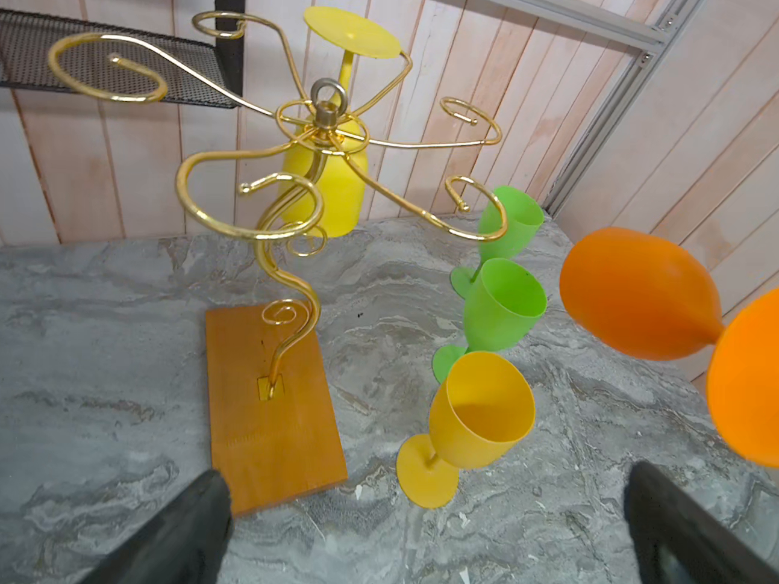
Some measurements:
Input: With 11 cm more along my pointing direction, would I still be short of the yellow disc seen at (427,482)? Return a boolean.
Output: true
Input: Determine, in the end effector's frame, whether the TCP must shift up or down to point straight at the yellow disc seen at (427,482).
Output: down
